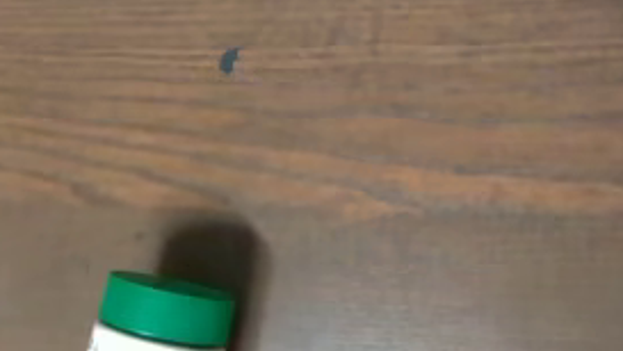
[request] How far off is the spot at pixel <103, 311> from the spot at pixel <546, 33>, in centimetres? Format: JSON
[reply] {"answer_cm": 25.9}
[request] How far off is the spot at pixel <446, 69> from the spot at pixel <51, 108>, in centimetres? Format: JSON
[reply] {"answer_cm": 23.8}
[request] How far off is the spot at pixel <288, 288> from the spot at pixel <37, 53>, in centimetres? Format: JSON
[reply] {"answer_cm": 21.8}
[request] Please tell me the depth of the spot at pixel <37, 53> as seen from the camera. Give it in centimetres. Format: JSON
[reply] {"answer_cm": 46.5}
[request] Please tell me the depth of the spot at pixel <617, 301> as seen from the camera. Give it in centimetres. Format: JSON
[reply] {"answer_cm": 34.5}
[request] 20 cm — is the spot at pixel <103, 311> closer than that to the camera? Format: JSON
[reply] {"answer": false}
